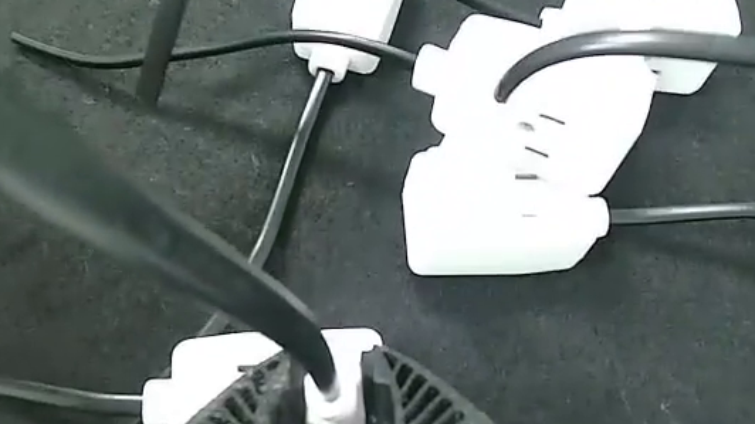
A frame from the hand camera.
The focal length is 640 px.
narrower than 4.2 cm, the plug seen at (481, 217)?
=> yes
wondering how long the plug seen at (481, 217) is
Measure in cm.
=> about 5.5 cm
Let me know the depth of the plug seen at (481, 217). Measure in cm.
=> about 16.5 cm
